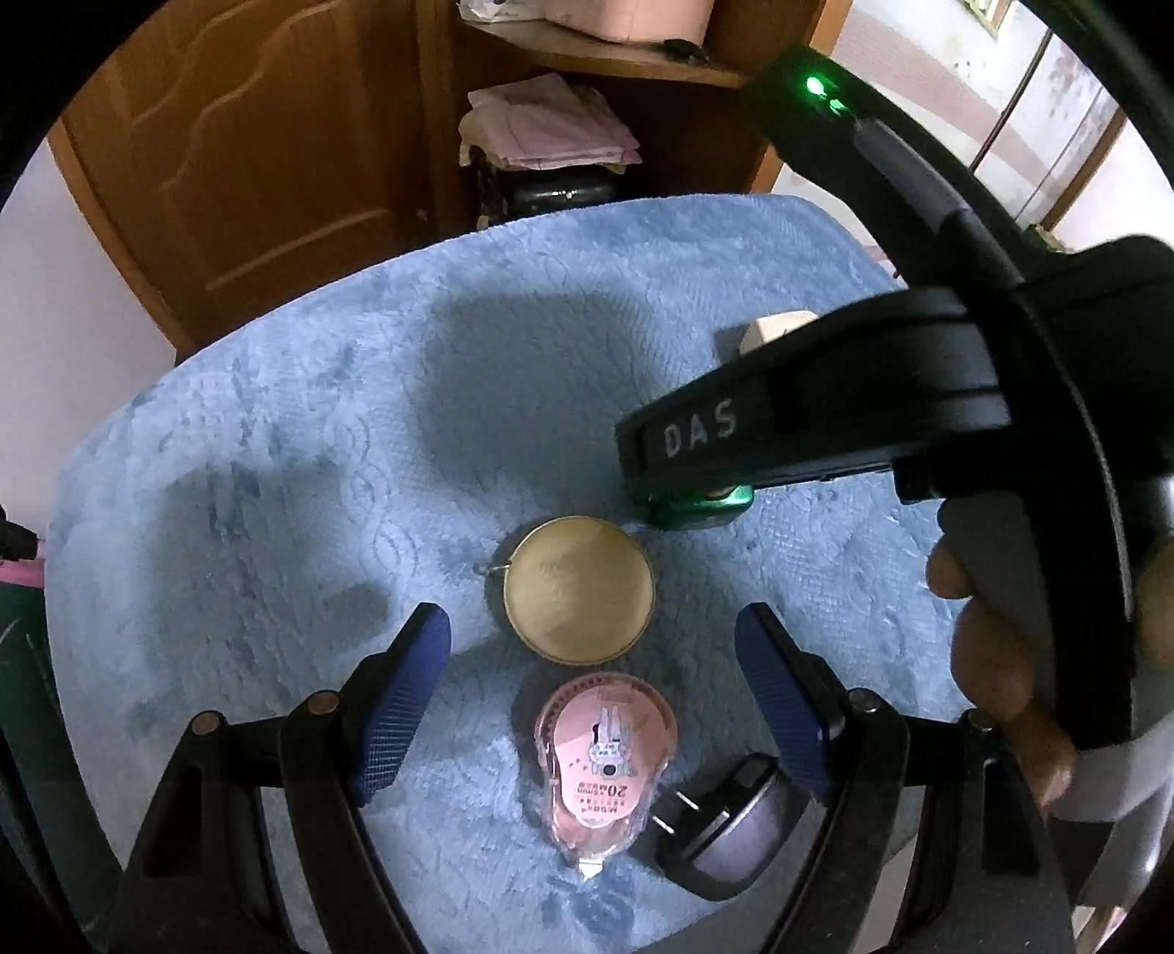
Jaw opening for the round cream-coloured tin, in millimeters? About 53 millimetres.
How far from the camera would you say the pink correction-tape dispenser is, in millimeters? About 128 millimetres.
Let me check the distance from the dark charger plug at (723, 829) to the round cream-coloured tin at (579, 591). Report lengths in millimeters. About 101 millimetres.
How far is the dark charger plug from where the picture was taken, in millimeters? About 117 millimetres.
